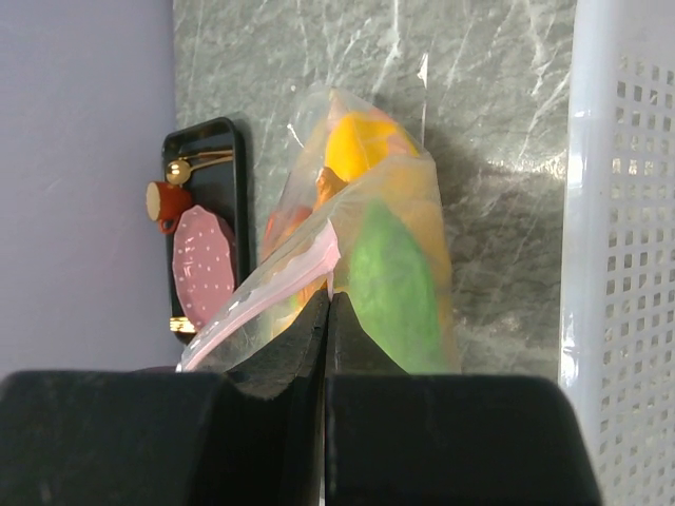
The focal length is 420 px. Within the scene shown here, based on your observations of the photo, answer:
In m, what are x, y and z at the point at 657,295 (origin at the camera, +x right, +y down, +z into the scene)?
(0.152, 0.022, 0.199)

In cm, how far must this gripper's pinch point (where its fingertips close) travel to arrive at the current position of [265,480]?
9.5

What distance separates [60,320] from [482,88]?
0.678 m

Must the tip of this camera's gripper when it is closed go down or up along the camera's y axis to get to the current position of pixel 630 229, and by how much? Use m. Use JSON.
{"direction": "up", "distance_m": 0.028}

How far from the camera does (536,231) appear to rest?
0.939ft

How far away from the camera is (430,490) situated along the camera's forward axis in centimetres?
2.9

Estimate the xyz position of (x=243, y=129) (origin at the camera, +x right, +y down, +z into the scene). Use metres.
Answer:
(-0.135, -0.161, 0.545)

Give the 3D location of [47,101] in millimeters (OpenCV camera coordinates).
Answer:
(-436, -218, 599)

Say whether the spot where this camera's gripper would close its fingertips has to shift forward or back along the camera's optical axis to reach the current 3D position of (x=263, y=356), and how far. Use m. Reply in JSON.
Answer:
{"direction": "back", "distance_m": 0.062}

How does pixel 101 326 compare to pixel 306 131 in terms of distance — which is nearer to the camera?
pixel 306 131

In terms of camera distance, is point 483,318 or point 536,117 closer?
point 536,117

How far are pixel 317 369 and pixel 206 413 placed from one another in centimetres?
5.4

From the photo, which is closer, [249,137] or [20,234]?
[249,137]

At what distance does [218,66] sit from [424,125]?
37.2 cm

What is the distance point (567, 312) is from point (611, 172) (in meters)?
0.061

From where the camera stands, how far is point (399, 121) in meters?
0.362

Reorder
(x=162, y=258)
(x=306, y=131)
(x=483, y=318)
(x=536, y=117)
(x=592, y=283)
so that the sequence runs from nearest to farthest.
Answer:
(x=592, y=283) → (x=536, y=117) → (x=483, y=318) → (x=306, y=131) → (x=162, y=258)

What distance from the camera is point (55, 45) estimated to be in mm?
599

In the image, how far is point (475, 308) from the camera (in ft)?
1.066

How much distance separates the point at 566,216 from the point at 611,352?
64mm

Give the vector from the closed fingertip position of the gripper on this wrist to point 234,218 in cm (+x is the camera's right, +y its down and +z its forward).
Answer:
(-13.8, -6.0, 38.6)

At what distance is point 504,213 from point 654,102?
0.127m

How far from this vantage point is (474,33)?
12.07 inches

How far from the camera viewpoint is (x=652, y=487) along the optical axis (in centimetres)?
21.0

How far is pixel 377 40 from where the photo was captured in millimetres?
372

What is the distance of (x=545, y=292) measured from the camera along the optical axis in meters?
0.285

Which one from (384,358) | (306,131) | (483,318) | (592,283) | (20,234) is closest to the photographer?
(384,358)
